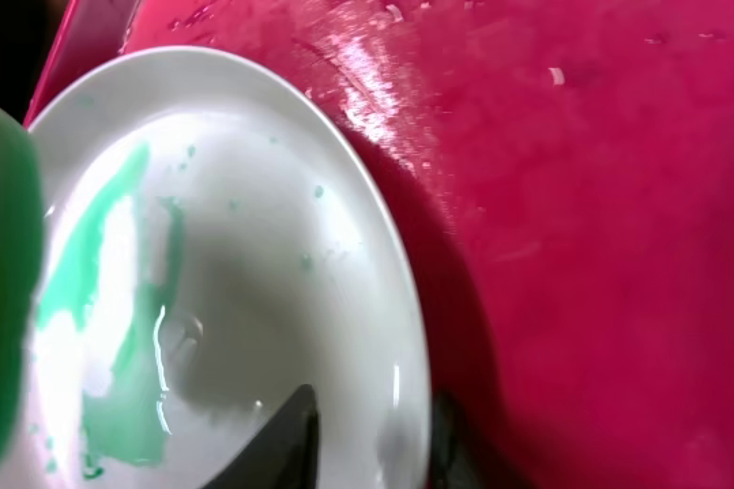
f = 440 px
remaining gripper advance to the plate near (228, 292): 40 mm
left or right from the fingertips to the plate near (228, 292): Left
